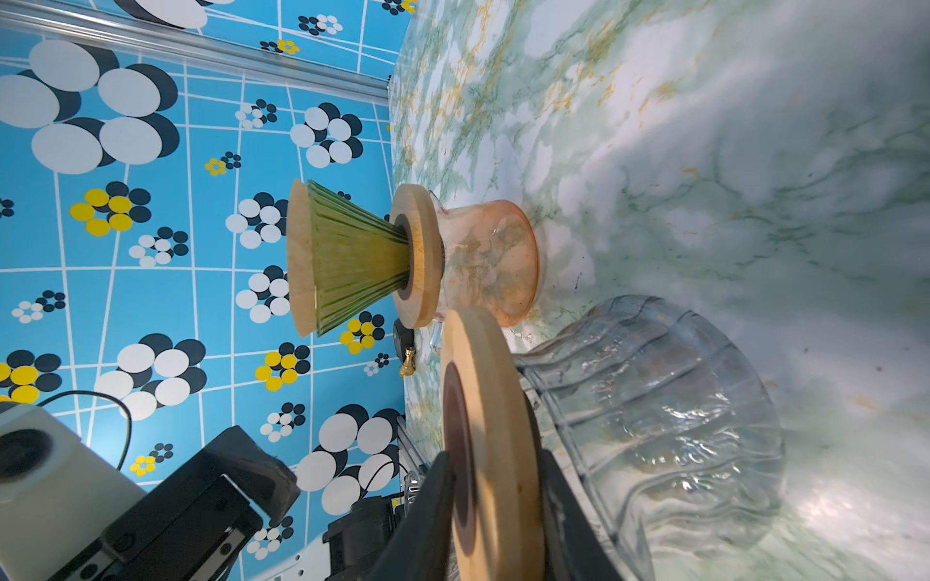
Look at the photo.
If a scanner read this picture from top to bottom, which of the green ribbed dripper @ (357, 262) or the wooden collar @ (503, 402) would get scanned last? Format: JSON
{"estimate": "the wooden collar"}
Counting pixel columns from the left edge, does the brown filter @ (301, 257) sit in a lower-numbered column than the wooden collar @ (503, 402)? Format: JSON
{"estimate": "yes"}
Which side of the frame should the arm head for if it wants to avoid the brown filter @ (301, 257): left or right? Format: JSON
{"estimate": "right"}
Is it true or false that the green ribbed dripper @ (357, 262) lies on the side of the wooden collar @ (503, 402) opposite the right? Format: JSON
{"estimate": "true"}
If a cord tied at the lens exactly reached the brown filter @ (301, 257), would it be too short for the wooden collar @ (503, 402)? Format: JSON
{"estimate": "no"}
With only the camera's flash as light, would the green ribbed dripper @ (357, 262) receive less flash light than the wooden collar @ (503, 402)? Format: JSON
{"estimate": "yes"}
